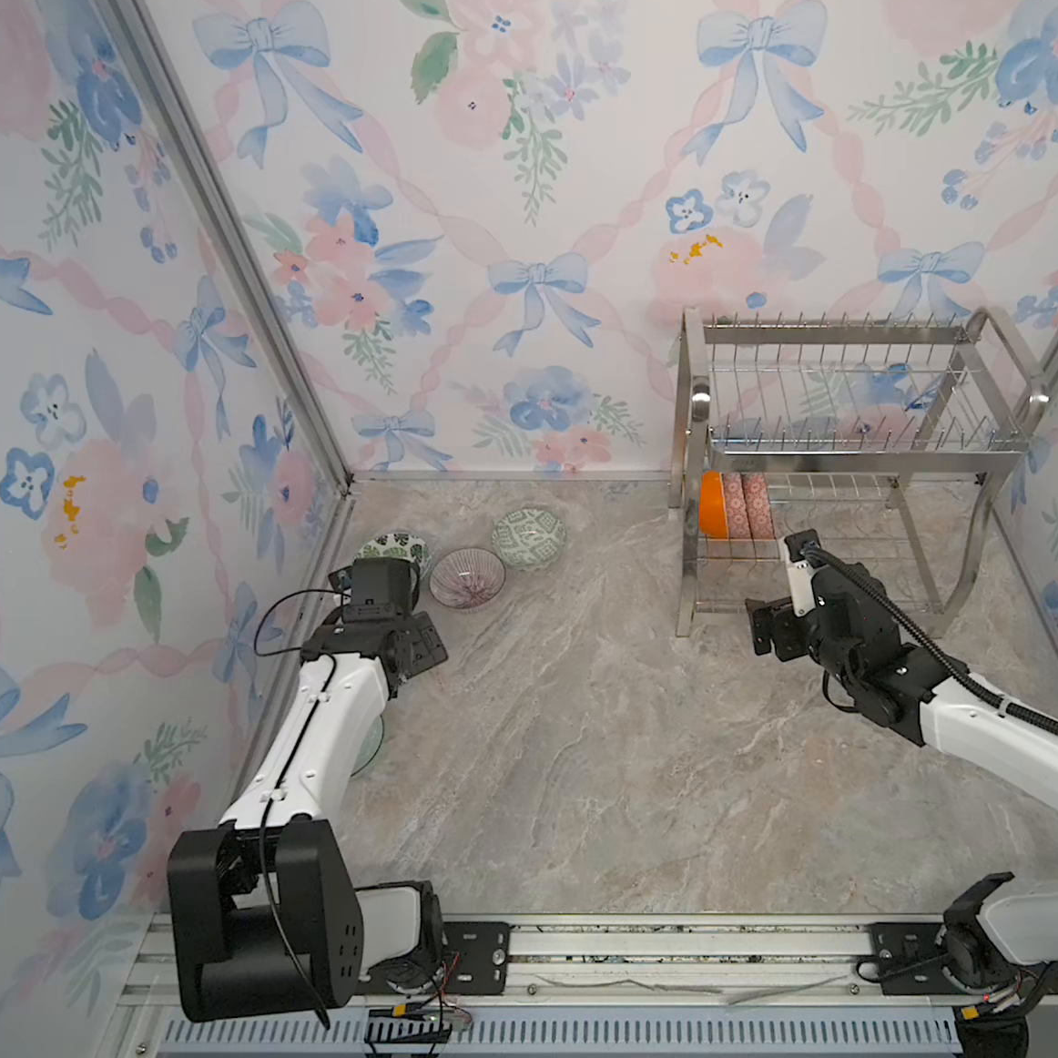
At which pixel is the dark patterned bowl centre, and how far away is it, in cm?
(761, 518), 102.9 cm
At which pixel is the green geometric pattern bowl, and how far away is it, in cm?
(523, 538), 111.7 cm
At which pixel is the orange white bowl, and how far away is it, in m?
(712, 521), 1.039 m
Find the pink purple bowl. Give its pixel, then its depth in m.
(737, 526), 1.044 m
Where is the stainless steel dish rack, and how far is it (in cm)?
(794, 428), 120.2 cm
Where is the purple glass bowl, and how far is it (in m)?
(466, 576), 1.062 m
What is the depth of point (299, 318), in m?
1.02
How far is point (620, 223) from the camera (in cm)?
92.6
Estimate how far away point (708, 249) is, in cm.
94.7
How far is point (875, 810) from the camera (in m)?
0.86
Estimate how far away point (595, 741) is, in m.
0.92
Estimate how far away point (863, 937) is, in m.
0.78
